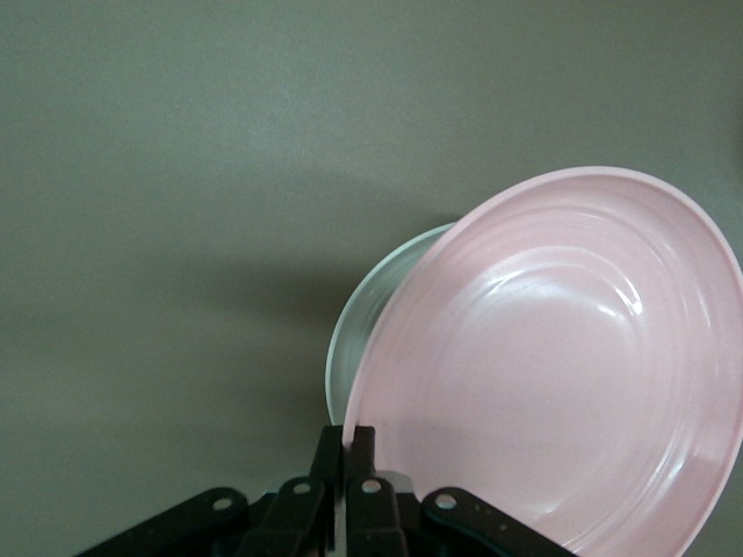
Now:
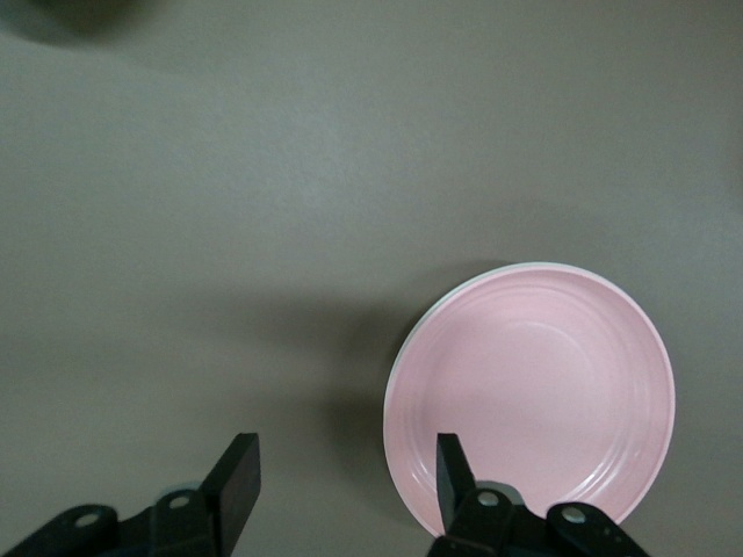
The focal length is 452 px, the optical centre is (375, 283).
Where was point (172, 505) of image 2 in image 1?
on the gripper
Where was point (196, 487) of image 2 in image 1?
on the gripper
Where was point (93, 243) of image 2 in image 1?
[16, 177]
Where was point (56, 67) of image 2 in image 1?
out of view
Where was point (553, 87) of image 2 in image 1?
[530, 29]
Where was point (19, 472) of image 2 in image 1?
out of view
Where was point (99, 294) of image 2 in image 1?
[24, 234]
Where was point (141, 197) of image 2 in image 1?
[69, 130]
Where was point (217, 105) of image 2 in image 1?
[155, 28]
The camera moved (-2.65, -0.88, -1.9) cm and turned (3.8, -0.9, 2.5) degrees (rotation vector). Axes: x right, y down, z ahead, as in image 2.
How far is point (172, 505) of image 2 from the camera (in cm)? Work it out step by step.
Same point in image 1: it moves with the camera, so can't triangulate
Depth by eye ≈ 11.0 cm
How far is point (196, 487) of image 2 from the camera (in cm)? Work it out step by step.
Same point in image 1: it moves with the camera, so can't triangulate
Depth by eye ≈ 12.0 cm
